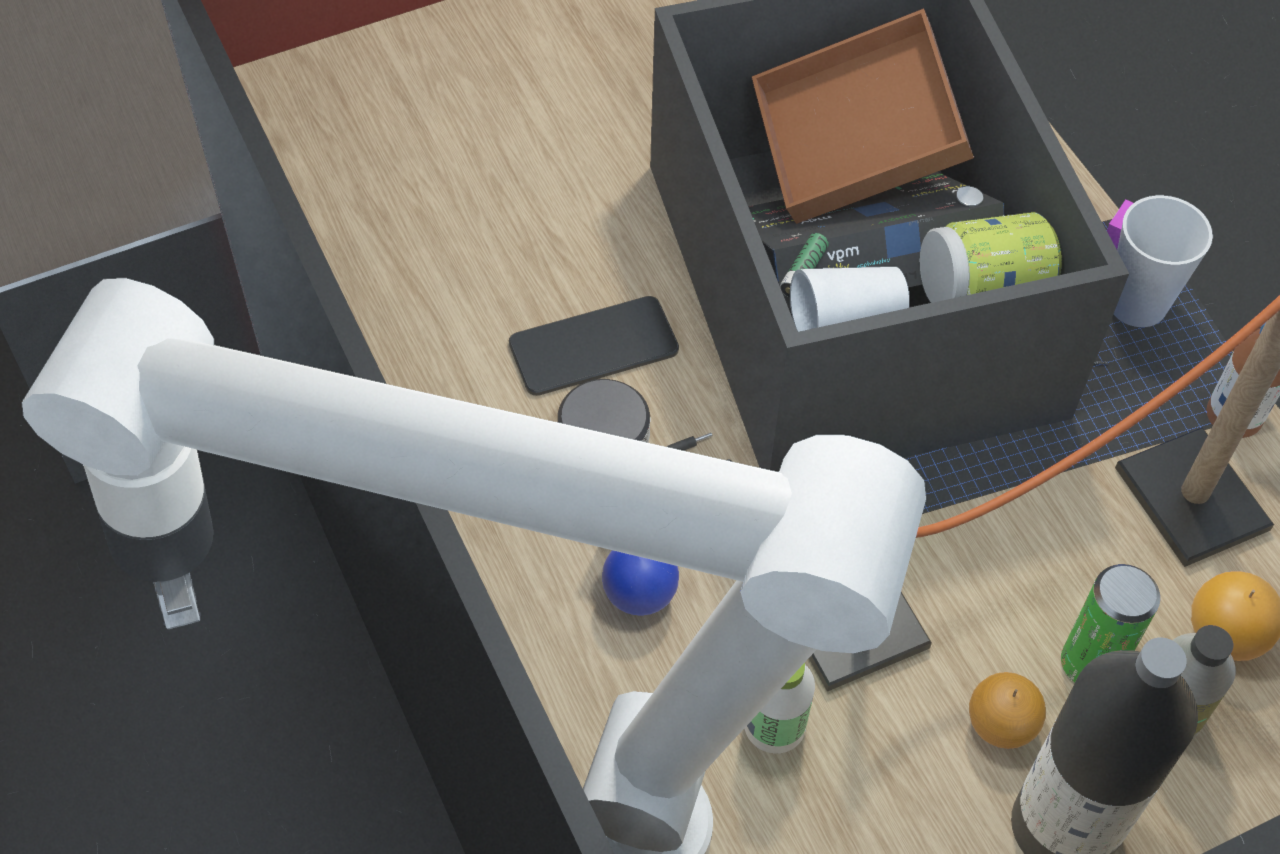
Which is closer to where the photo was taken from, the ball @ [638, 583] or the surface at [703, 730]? the surface at [703, 730]
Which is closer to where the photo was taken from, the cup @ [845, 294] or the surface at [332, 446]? the surface at [332, 446]
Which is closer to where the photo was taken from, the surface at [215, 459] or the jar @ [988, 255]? the jar @ [988, 255]
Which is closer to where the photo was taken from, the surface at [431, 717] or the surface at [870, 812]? the surface at [870, 812]
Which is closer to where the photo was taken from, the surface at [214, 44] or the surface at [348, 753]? the surface at [214, 44]
